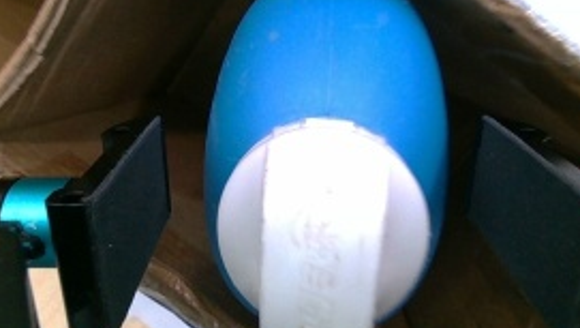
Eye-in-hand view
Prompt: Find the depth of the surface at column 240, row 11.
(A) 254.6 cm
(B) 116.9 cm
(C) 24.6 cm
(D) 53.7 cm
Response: (C)

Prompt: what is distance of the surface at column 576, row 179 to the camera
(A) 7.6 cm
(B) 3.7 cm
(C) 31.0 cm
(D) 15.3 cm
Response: (A)

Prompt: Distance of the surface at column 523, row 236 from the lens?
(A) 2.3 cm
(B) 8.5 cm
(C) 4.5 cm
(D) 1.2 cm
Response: (B)

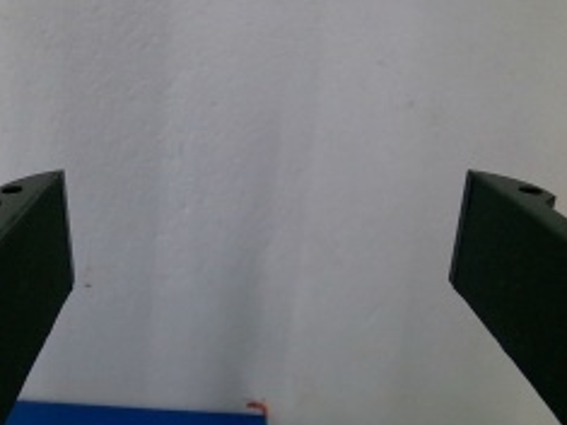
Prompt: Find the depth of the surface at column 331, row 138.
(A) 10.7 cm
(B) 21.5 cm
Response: (B)

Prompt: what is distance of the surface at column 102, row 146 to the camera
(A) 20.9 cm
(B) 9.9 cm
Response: (A)

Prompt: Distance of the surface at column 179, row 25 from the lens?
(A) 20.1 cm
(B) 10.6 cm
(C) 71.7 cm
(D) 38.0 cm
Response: (A)

